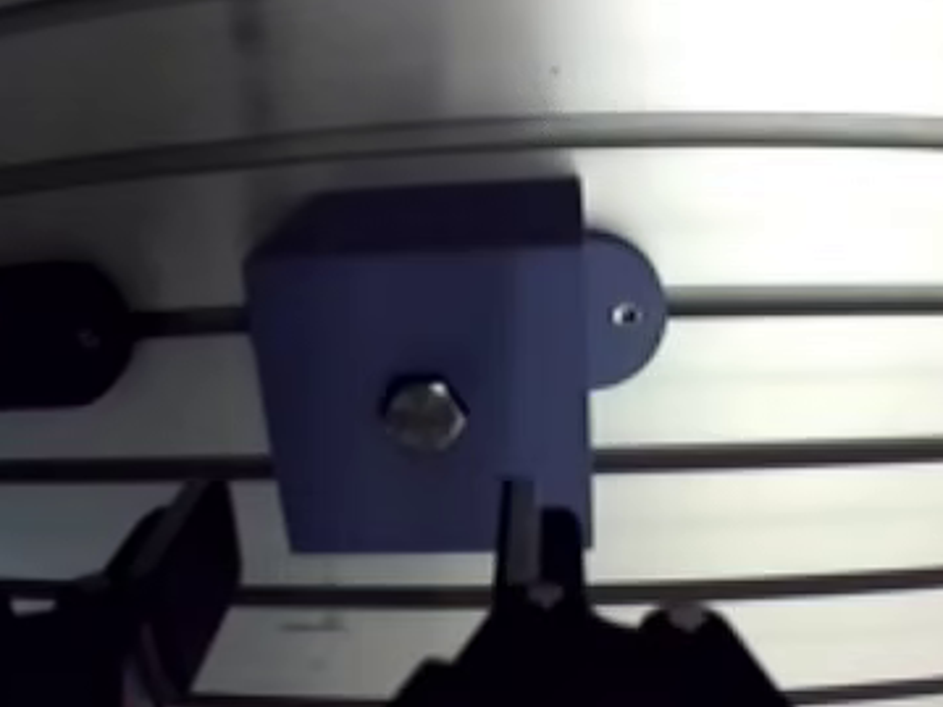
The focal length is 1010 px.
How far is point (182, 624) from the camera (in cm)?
14.5
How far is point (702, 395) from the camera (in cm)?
29.7
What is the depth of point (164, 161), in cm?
27.7
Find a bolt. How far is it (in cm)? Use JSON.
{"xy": [421, 406], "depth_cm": 22.2}
